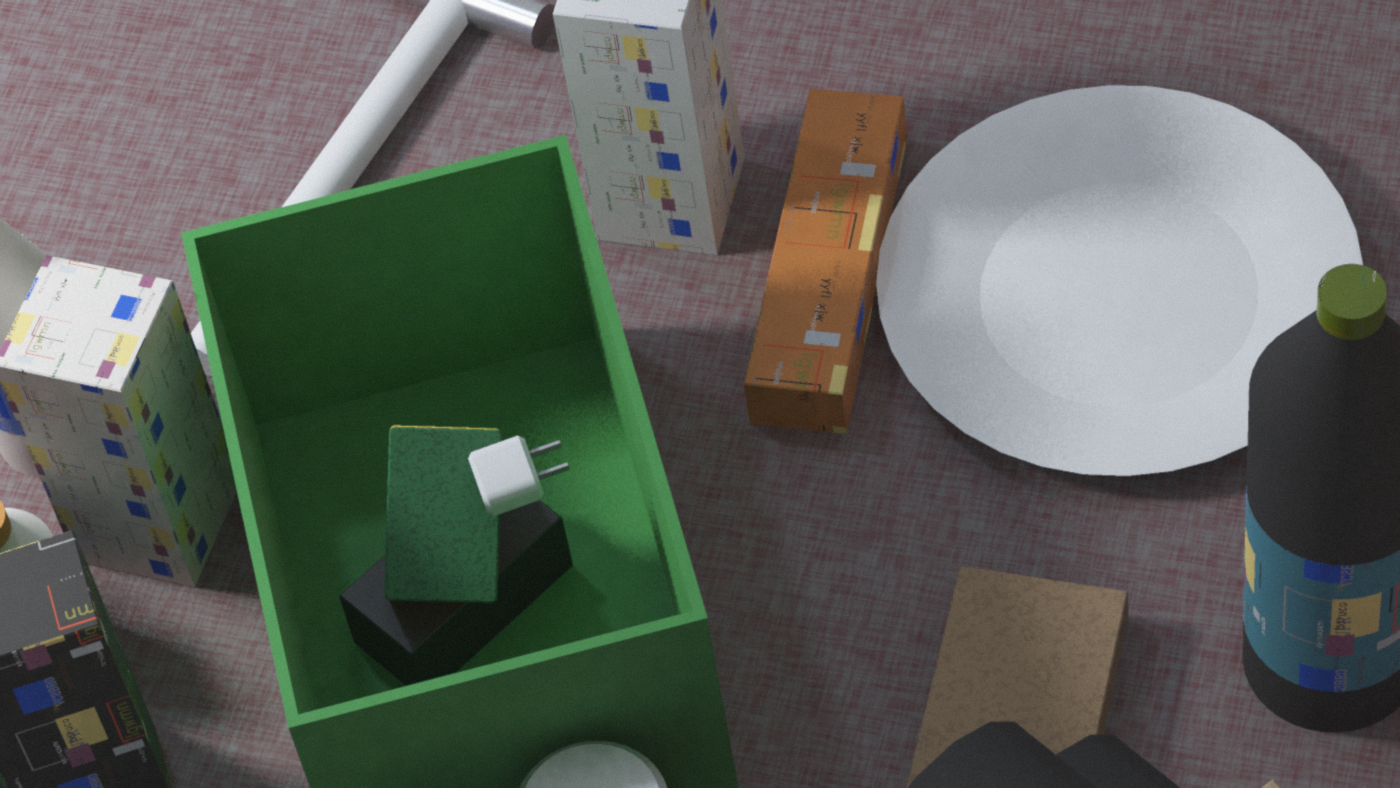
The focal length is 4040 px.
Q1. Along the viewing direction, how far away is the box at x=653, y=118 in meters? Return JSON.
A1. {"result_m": 2.12}

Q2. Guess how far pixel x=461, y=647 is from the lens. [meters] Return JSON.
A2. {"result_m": 2.06}

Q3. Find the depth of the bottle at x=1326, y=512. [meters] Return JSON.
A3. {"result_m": 1.84}

